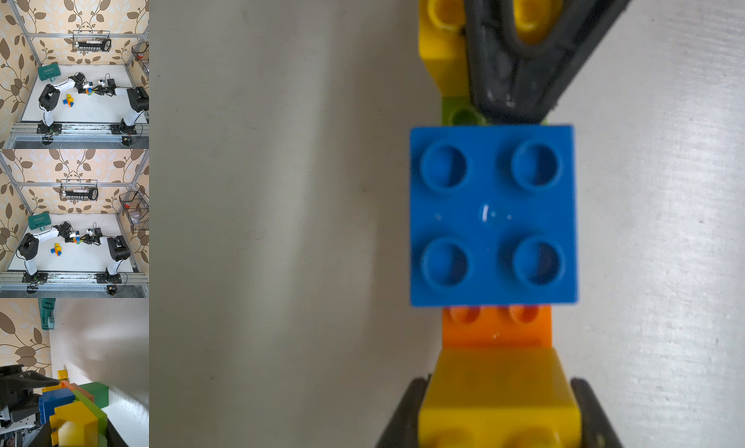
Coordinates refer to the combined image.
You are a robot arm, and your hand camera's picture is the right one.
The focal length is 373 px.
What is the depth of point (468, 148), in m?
0.07
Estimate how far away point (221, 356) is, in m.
0.16
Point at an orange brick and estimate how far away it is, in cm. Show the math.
Pixel: (495, 326)
Edges: (443, 329), (551, 326)
Apparent span = sqrt((551 - 443)^2 + (329 - 326)^2) = 108 px
Actual span ≈ 2.9 cm
Depth = focal length * actual span / apparent span = 373 * 2.9 / 108 = 10.0 cm
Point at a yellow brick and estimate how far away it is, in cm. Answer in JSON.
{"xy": [500, 432], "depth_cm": 7.3}
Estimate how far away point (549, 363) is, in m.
0.09
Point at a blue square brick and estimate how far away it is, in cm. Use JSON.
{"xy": [492, 214], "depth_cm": 7.4}
